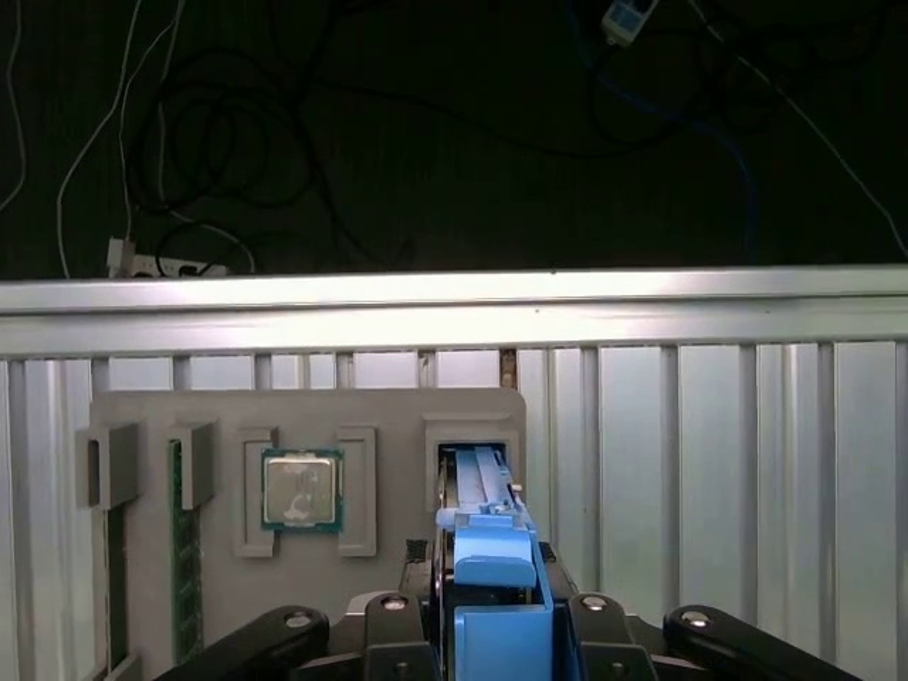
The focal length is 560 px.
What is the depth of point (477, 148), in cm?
110.5
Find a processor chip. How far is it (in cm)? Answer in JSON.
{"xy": [301, 481], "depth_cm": 25.4}
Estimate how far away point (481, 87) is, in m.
1.102
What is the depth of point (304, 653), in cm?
9.7
